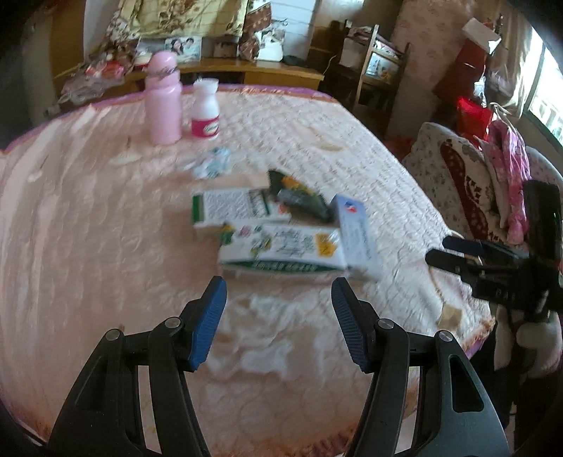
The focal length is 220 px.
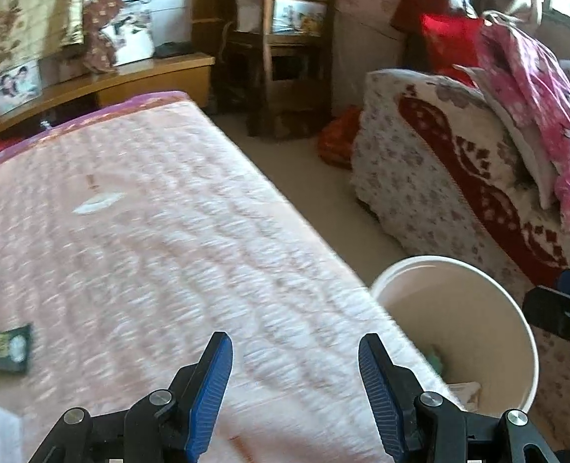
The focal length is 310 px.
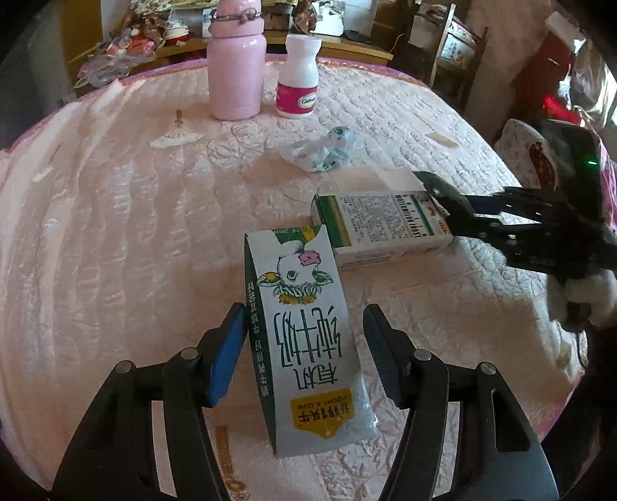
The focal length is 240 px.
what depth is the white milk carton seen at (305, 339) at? approximately 10.1 cm
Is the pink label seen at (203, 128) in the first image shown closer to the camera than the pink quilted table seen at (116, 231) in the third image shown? no
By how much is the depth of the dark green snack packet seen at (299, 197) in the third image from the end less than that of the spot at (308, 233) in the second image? 5.2 cm
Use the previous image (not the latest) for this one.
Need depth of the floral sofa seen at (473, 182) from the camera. approximately 57.8 cm
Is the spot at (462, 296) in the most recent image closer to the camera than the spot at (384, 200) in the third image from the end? yes
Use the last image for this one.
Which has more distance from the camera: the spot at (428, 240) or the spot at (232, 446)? the spot at (428, 240)
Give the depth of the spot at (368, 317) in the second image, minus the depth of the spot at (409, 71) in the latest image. -83.5 cm
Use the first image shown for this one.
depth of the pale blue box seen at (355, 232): approximately 24.8 cm
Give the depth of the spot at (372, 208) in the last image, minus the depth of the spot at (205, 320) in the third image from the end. 8.0 cm
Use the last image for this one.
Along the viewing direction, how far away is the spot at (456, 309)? approximately 16.1 cm
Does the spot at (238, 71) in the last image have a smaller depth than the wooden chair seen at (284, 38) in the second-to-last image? yes
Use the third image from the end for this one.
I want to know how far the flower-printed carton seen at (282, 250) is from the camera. approximately 19.3 cm
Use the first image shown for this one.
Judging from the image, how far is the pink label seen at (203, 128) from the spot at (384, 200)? approximately 32.9 cm
